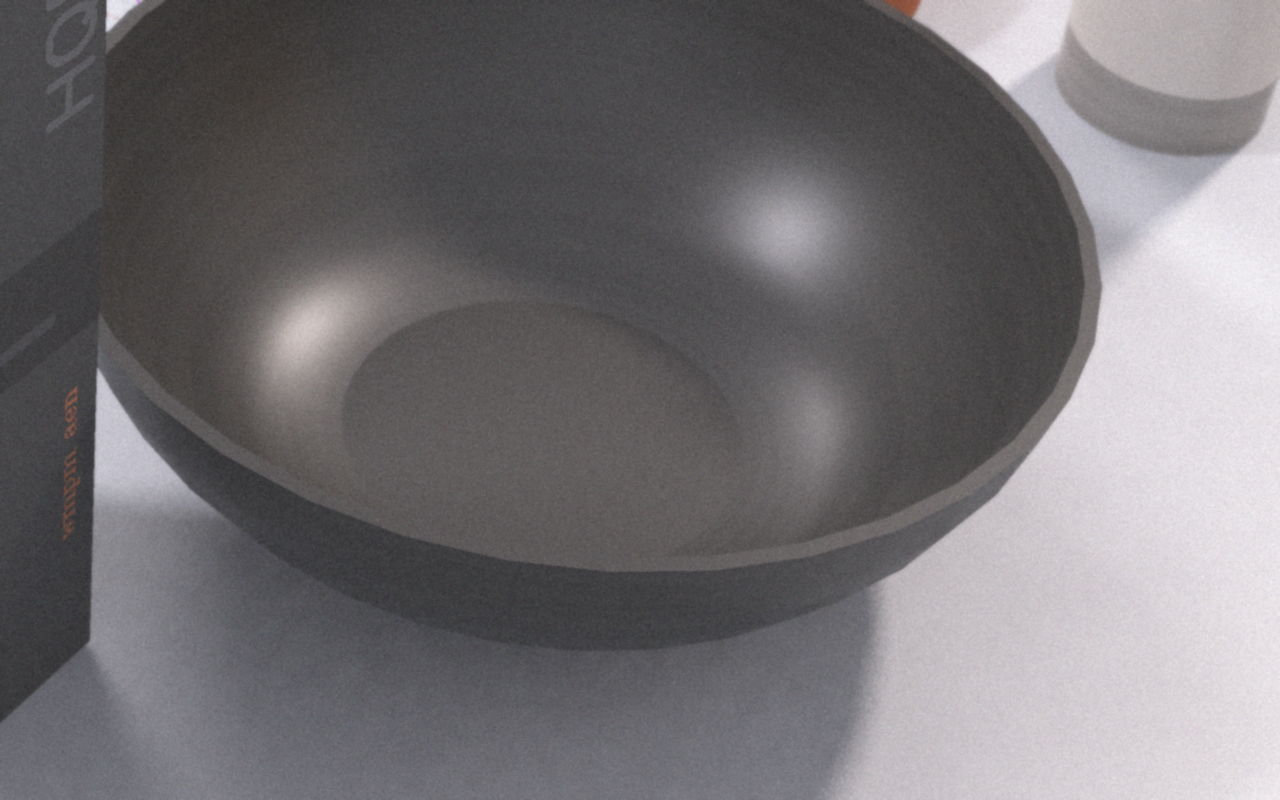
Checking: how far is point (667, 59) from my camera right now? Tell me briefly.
0.596 meters or so.

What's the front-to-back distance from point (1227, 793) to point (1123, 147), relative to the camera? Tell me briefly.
Looks like 0.136 meters.

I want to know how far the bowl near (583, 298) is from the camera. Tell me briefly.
That's 0.587 meters.

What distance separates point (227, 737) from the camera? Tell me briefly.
Close to 0.499 meters.

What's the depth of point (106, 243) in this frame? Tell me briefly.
About 0.529 meters from the camera.

